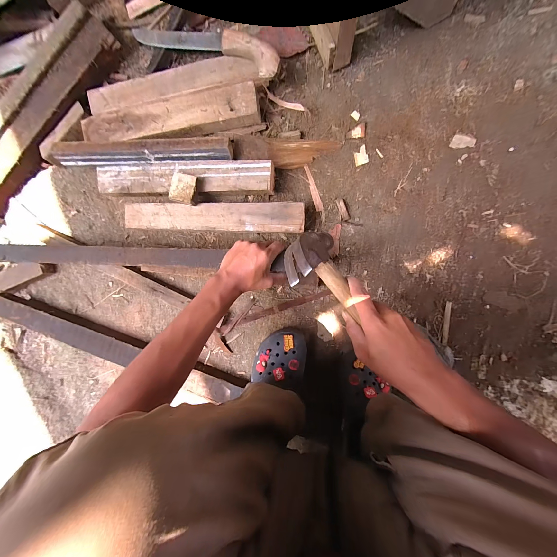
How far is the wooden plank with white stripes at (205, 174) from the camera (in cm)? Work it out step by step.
Edge pixels: (96, 178), (275, 176)
Physical span ~ 39.2 cm
Span in the image = sqrt((275 - 96)**2 + (178 - 176)**2) = 179 px
Focal length ~ 240 px
Distance = focal length * physical span / span in the image = 240 * 39.2 / 179 = 52.6 cm
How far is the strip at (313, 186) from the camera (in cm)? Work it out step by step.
Edge pixels: (304, 165), (321, 211)
Physical span ~ 11.0 cm
Span in the image = sqrt((321 - 304)**2 + (211 - 165)**2) = 49 px
Distance = focal length * physical span / span in the image = 240 * 11.0 / 49 = 53.9 cm
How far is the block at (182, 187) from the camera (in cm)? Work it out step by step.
Edge pixels: (186, 174), (180, 203)
Physical span ~ 6.2 cm
Span in the image = sqrt((186 - 180)**2 + (203 - 174)**2) = 30 px
Distance = focal length * physical span / span in the image = 240 * 6.2 / 30 = 49.6 cm
